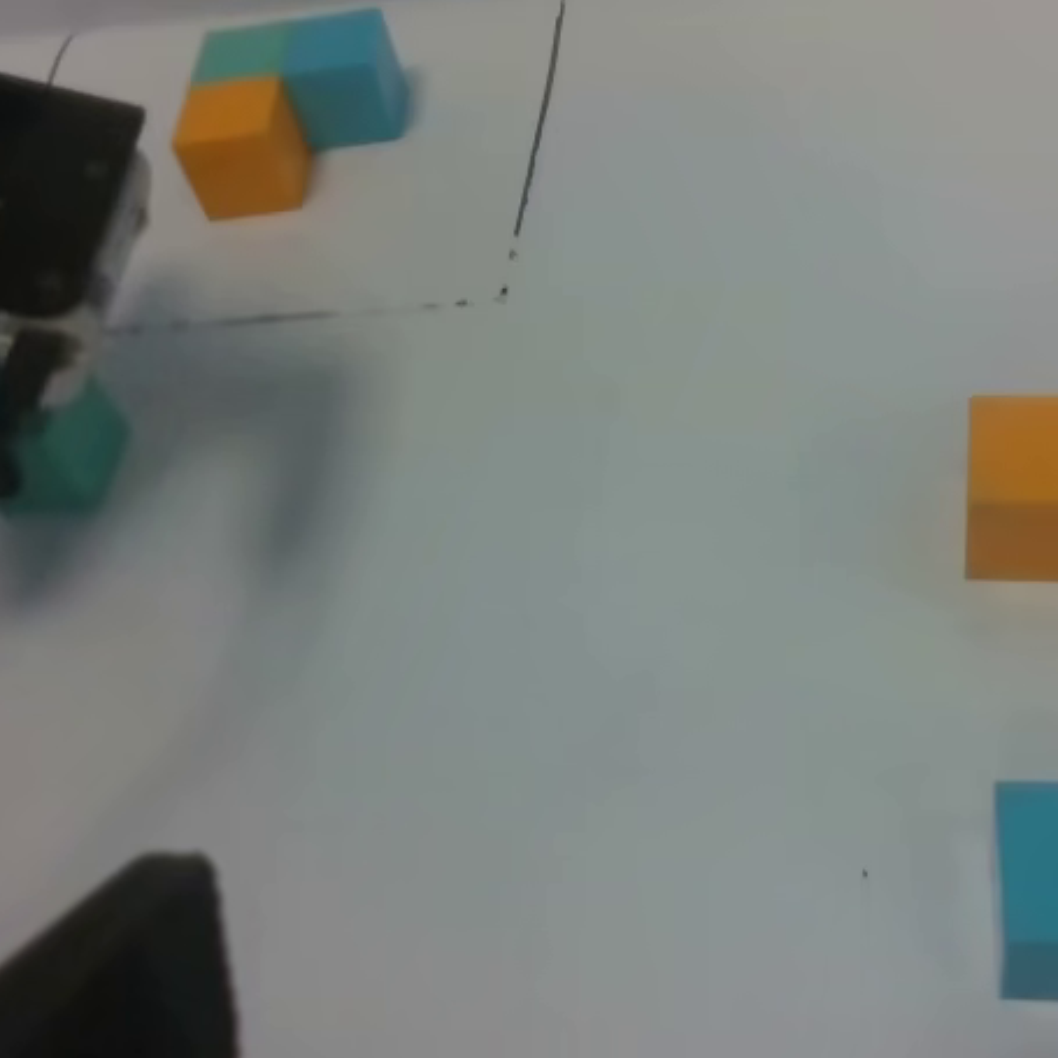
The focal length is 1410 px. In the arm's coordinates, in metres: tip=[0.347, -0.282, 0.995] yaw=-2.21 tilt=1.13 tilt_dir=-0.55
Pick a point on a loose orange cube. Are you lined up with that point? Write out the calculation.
Loose orange cube: at (1040, 484)
Going straight down, the gripper lands: below the image
Offset right in the image ≈ 0.079 m
Offset up in the image ≈ 0.203 m
Image right, in the arm's axes = (cos(yaw), sin(yaw)) = (cos(-2.21), sin(-2.21)) = (-0.597, -0.803)
Image up, in the arm's axes = (-sin(yaw), cos(yaw)) = (0.803, -0.597)
Move = offset right × image right + offset up × image up = 0.079 × (-0.597, -0.803) + 0.203 × (0.803, -0.597) = (0.116, -0.185) m
Goal = tip + move = (0.347, -0.282) + (0.116, -0.185) = (0.463, -0.467) m
Length of the move = √(0.116² + (-0.185)²) = 0.218 m
Lined up (within 0.02 m)? 0.218 ≥ 0.02, so no
